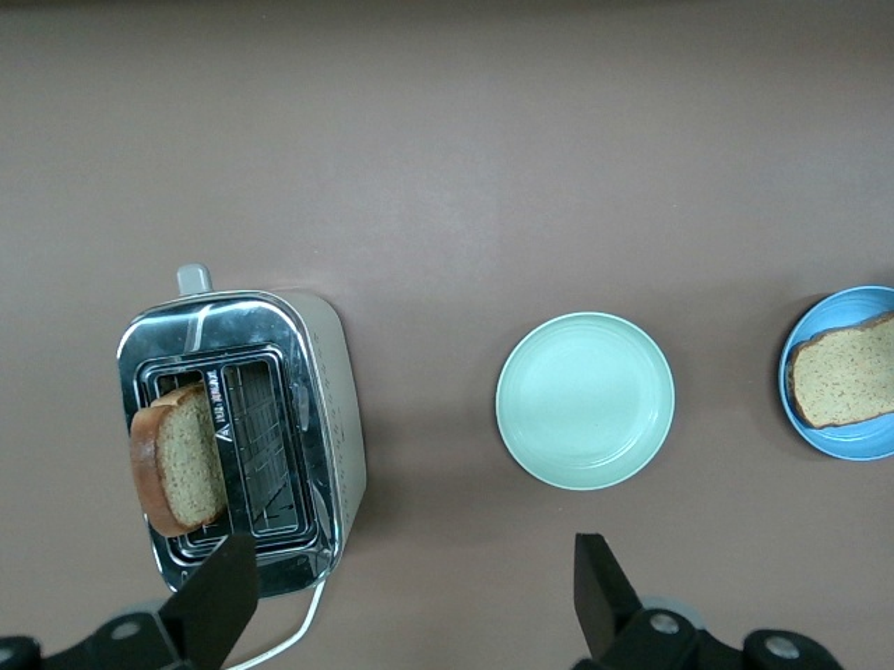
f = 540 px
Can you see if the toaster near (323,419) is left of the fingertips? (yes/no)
yes

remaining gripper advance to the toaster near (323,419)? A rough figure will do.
26 centimetres

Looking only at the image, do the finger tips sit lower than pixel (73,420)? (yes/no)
yes

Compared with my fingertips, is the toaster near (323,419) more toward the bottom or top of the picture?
top

